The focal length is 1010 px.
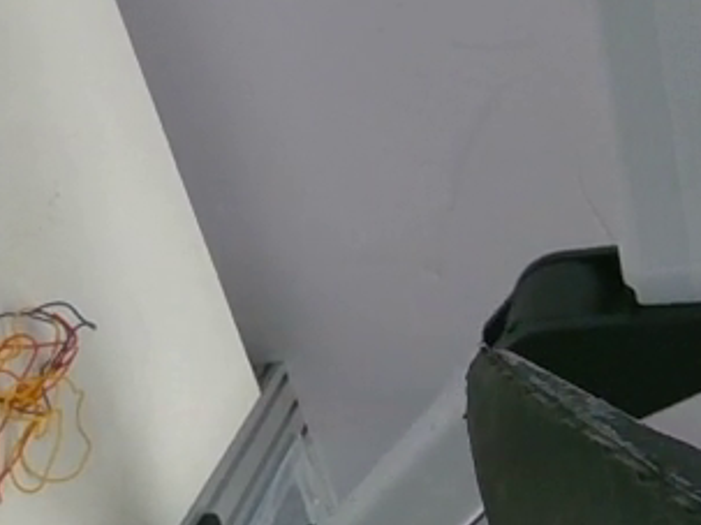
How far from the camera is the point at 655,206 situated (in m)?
0.451

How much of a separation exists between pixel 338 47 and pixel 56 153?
26.2cm

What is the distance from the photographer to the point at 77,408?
0.651m

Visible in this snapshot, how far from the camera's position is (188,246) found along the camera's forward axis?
840 millimetres

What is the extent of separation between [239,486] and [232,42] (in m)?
0.379

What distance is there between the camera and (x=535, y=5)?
0.777 metres

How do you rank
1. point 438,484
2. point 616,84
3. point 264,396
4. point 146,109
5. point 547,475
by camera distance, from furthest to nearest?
point 264,396, point 146,109, point 438,484, point 616,84, point 547,475

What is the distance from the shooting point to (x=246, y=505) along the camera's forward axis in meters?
0.853

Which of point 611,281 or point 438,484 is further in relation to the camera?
point 438,484

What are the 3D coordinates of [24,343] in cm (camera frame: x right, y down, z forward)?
(-20.9, 5.0, 60.9)

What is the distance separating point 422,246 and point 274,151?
0.154 metres

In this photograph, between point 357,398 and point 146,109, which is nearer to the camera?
point 146,109

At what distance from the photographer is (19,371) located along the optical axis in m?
0.601

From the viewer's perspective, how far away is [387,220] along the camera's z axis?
0.883m

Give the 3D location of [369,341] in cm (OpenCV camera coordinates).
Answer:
(1.2, 7.0, 94.6)

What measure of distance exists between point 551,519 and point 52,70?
0.644 metres

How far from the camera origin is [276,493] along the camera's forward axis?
0.909 metres

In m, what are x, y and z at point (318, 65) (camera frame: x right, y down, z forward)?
(-0.030, -0.167, 0.829)

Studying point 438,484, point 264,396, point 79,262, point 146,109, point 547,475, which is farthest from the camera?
point 264,396

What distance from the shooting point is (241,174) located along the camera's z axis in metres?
0.888

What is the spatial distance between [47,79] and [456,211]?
366 mm

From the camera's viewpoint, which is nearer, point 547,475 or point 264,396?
point 547,475

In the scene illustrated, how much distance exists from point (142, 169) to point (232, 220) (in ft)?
0.464
